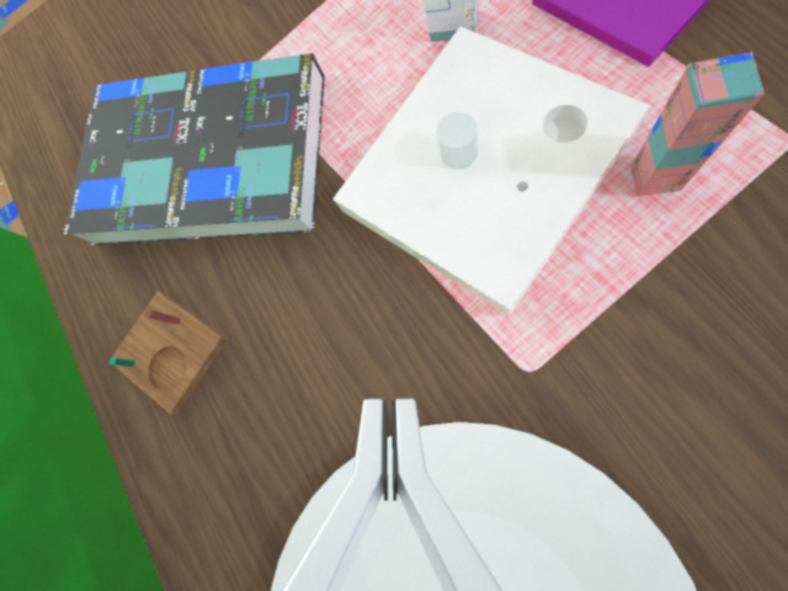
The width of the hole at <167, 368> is 3.1 cm.
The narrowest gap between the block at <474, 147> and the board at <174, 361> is 12.3 cm.
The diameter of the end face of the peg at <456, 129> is 2.4 cm.
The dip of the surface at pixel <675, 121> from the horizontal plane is 90°.
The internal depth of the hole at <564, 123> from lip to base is 1.5 cm.
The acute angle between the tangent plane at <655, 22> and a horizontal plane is 0°.
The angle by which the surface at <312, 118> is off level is 89°.
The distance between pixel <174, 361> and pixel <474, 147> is 25.2 cm.
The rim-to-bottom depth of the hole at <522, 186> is 0.5 cm.
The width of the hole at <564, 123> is 2.7 cm.
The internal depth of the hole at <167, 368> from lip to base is 0.5 cm.
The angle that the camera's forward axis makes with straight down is 18°.
